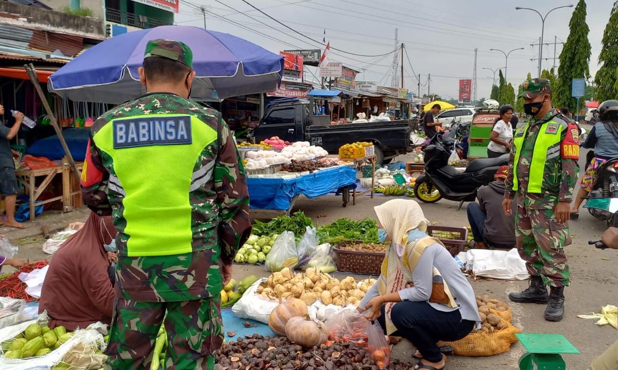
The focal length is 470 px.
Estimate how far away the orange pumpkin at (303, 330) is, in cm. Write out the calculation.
Opposite edges: (285, 332), (327, 332)
Real span: about 32.9 cm
Span in the image = 327 - 285 = 42 px
Distance = focal length * real span / span in the image = 470 * 32.9 / 42 = 368.2 cm
